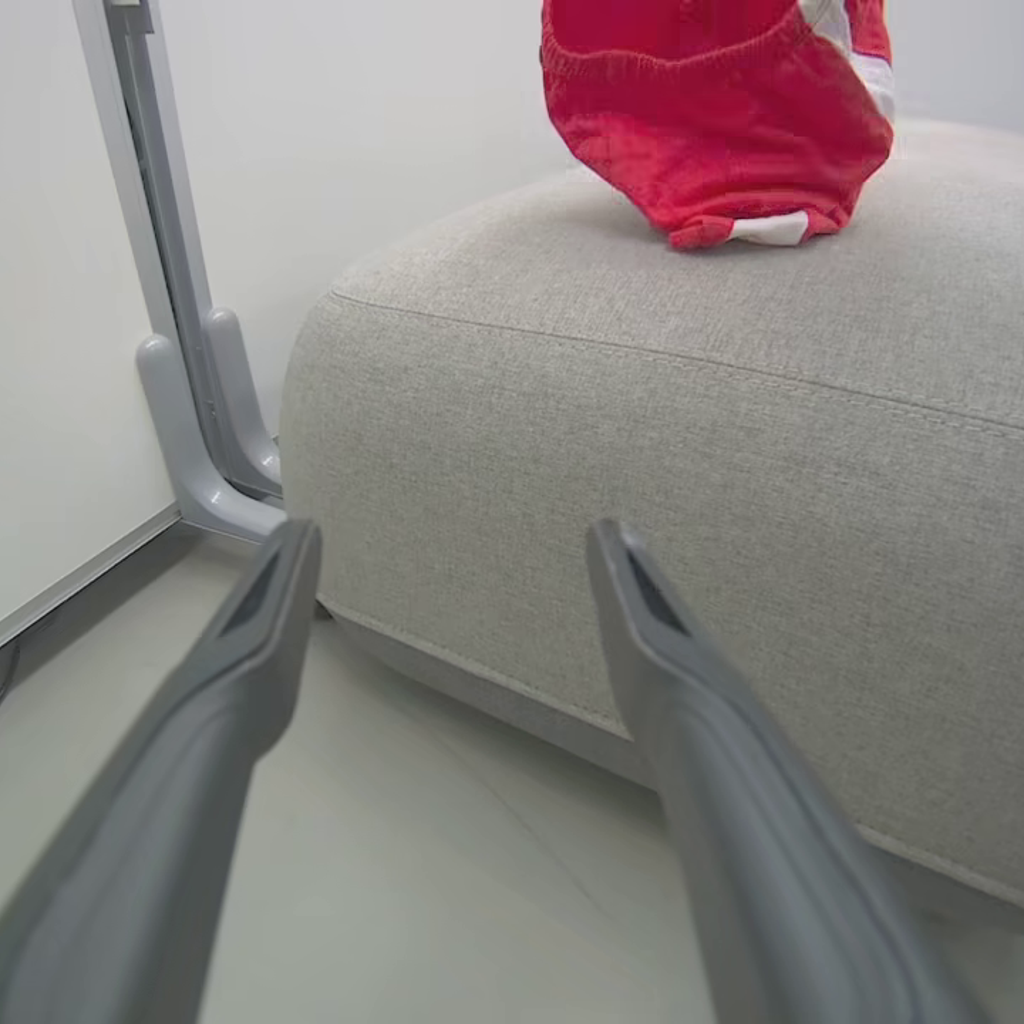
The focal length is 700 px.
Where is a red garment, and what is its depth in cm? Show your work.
Pixel: (718, 97)
Endpoints: (555, 124), (889, 124)
Span in pixels = 889 - 555 = 334 px
True span ≈ 16.5 cm
Distance = focal length · true span / span in pixels = 700 · 16.5 / 334 = 34.6 cm
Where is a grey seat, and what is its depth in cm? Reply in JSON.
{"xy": [977, 443], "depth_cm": 26.6}
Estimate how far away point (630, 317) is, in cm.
33.6
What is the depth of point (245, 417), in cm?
73.1
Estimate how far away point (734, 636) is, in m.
0.33
